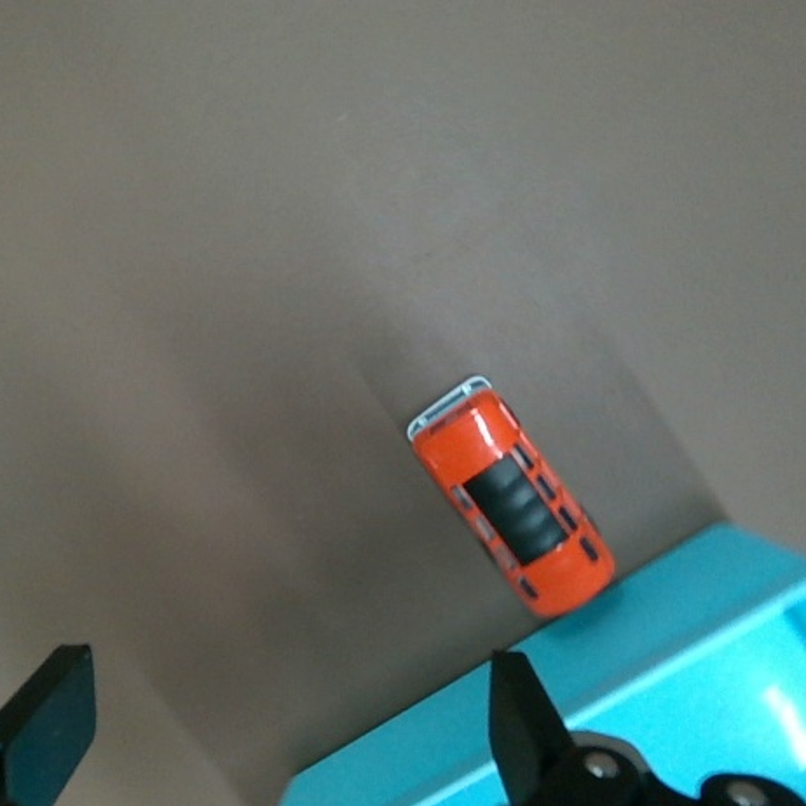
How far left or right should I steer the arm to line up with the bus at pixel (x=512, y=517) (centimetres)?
Right 9.1 cm.
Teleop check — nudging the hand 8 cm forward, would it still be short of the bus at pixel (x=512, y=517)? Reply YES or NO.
YES.
